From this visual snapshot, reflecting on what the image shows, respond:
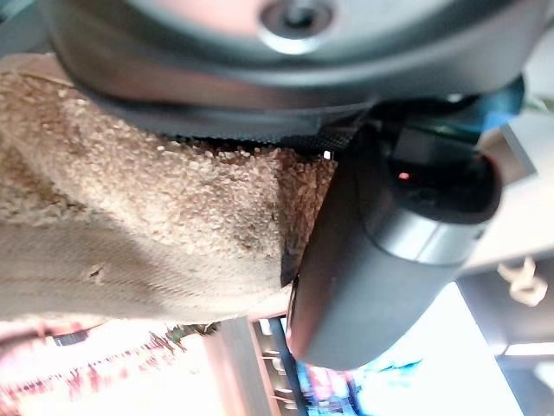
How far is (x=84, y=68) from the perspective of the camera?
5.1 cm

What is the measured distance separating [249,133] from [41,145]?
8.0 cm

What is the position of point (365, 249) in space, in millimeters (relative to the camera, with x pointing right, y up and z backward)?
(17, -7, -60)

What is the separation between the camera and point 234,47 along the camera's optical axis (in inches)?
1.75

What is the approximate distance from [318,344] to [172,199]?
0.071m

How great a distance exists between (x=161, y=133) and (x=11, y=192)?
5.9cm

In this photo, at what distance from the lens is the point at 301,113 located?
0.059 meters

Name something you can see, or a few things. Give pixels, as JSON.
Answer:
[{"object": "nubbly cloth", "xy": [156, 225]}]

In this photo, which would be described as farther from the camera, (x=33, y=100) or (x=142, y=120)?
(x=33, y=100)

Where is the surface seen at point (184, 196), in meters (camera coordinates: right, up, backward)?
(-0.035, 0.008, -0.087)

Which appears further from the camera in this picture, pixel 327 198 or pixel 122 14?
pixel 327 198

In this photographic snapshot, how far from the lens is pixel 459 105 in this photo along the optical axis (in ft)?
0.177

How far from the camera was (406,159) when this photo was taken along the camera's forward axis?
60mm

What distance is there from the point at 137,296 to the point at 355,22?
4.74 inches

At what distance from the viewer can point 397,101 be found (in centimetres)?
5.6

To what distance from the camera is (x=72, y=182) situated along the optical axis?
91 millimetres

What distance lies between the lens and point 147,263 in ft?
0.347

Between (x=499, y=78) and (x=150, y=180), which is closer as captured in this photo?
(x=499, y=78)
